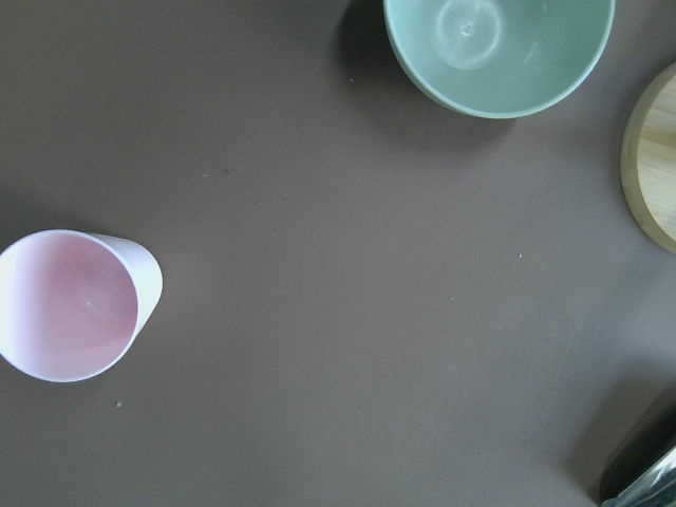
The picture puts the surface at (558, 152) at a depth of 0.34 m.
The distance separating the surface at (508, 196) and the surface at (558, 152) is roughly 0.05 m.
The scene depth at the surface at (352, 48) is 0.32 m.
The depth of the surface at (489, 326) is 0.35 m.
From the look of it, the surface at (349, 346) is 0.34 m from the camera.
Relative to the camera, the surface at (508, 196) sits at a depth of 0.34 m.
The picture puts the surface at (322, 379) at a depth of 0.34 m.
